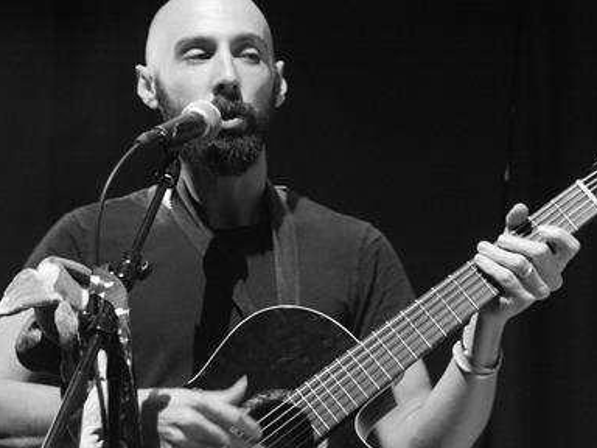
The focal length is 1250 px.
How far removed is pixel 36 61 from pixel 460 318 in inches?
94.4

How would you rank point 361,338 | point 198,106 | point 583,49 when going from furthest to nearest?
point 583,49
point 361,338
point 198,106

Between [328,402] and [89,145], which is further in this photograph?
[89,145]

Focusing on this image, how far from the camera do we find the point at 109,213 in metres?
2.68

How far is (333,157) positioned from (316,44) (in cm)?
39

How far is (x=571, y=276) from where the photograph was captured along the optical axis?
3.88 metres

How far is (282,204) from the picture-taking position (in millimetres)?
2741

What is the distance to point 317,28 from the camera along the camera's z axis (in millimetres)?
4233

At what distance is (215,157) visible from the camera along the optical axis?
260cm

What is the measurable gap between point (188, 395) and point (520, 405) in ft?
6.31

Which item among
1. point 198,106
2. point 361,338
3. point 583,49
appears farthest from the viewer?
point 583,49

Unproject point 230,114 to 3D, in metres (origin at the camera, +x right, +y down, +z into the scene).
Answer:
(-0.13, -0.22, 2.50)

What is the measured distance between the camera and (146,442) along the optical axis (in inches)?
87.6

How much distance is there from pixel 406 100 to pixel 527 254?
202 cm

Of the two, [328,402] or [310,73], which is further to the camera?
[310,73]

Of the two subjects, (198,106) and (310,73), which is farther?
(310,73)

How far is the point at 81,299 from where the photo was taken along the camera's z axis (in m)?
2.07

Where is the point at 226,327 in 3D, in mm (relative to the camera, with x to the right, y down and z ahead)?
(-146, 209, 2529)

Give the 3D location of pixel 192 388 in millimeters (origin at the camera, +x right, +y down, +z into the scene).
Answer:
(-199, 307, 2342)

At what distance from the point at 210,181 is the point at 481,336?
71 centimetres

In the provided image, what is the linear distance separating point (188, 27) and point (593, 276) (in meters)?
1.77

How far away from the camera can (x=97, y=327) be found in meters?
1.91

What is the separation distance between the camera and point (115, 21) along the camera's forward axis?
13.9 feet
